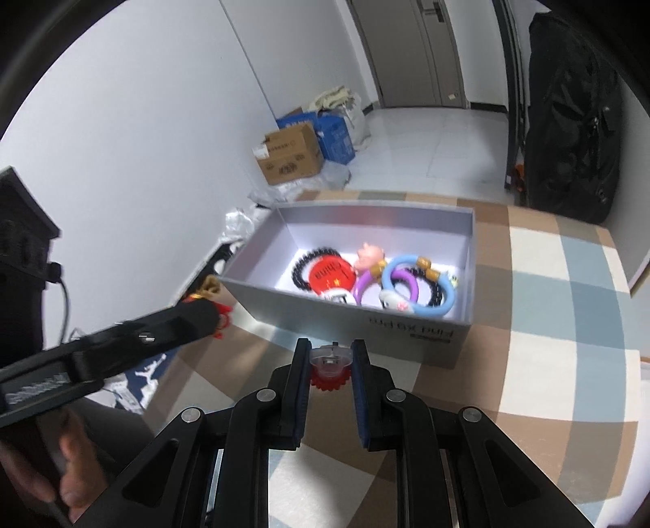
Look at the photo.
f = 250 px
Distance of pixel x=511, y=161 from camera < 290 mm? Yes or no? No
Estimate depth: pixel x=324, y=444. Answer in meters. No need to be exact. 0.14 m
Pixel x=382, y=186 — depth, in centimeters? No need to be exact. 108 cm
